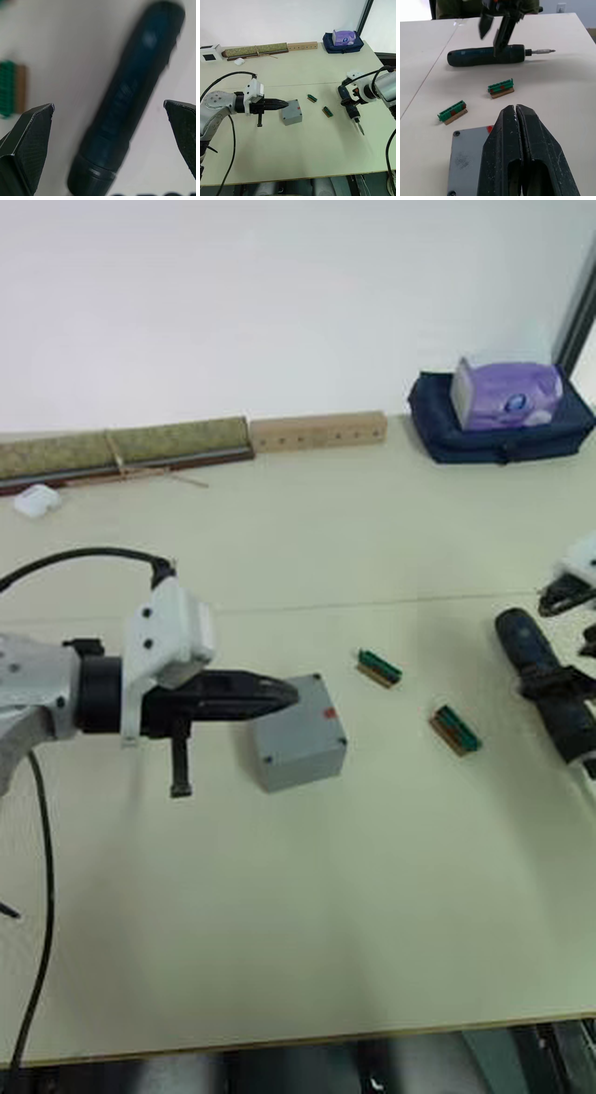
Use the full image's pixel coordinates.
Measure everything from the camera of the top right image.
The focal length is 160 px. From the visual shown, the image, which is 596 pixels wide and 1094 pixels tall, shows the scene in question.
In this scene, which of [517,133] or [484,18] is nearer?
[517,133]

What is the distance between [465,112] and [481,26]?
6.13 inches

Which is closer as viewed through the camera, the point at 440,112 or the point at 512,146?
the point at 512,146

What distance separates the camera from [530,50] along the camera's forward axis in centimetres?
35.8

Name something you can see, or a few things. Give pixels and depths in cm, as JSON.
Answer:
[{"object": "lid", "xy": [466, 159], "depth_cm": 15.9}]

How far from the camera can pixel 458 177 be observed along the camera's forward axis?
148mm

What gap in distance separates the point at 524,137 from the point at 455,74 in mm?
319

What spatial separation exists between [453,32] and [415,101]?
309 millimetres

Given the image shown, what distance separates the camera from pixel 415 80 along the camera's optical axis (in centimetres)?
35.7

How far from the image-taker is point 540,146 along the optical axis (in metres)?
0.061

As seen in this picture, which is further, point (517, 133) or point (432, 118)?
point (432, 118)

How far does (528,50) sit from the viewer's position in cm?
35.6

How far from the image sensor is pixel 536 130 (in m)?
0.068

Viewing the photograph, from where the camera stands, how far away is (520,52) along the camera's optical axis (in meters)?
0.339

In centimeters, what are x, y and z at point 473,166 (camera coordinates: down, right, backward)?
(6.6, -2.4, -15.4)

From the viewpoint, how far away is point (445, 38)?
0.501 metres

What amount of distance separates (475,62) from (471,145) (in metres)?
0.230

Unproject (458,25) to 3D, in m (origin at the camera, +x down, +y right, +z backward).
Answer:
(-0.255, -0.139, -0.562)
